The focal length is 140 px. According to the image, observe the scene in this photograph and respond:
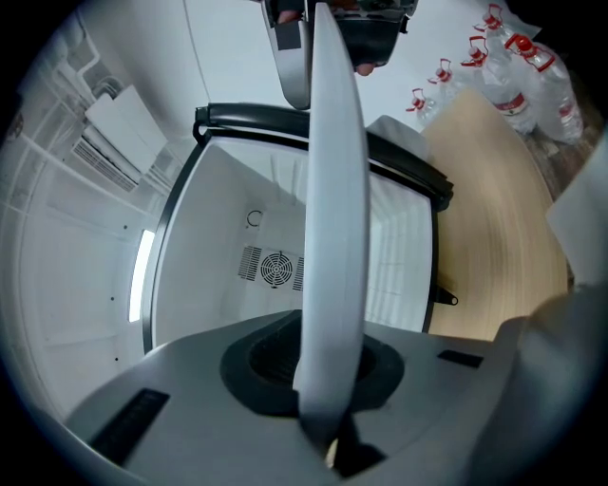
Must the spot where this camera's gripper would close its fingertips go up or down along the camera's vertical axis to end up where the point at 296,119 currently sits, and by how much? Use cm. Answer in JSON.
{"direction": "up", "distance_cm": 22.2}

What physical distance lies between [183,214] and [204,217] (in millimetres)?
49

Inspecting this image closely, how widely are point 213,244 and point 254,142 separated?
207 mm

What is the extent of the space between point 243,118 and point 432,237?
0.372 metres

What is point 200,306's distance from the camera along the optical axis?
237 millimetres

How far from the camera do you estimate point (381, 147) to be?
0.186m

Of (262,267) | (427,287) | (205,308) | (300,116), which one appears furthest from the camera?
(262,267)

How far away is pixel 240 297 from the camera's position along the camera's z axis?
1.125 ft

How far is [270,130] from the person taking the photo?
178mm

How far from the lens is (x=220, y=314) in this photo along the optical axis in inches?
12.59

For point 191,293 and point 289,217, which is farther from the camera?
point 289,217

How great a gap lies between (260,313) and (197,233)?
251mm

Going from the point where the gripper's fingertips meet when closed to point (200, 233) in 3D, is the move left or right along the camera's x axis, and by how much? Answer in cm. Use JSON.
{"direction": "left", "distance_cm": 19.3}

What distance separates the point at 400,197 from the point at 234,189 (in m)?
0.345

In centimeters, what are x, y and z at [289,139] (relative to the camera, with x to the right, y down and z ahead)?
(-2.7, -16.1, 19.9)

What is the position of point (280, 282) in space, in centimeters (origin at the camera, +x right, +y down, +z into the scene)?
(-6.6, 10.8, 36.2)

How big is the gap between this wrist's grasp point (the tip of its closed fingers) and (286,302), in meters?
0.275

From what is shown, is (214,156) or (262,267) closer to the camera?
(214,156)

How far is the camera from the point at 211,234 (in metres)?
0.252

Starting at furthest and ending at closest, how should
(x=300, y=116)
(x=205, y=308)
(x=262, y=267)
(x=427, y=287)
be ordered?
(x=262, y=267), (x=205, y=308), (x=427, y=287), (x=300, y=116)

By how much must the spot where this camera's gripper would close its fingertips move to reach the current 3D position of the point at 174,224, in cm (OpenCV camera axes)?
(-19.3, -7.7, 5.0)

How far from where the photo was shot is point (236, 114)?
155mm

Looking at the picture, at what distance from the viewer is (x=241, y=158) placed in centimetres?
22.2

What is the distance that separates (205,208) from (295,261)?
245 millimetres

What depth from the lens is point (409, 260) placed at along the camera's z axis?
241mm

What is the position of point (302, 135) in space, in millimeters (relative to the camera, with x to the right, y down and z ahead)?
(-5, -153, 180)

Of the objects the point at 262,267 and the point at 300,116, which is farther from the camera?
the point at 262,267
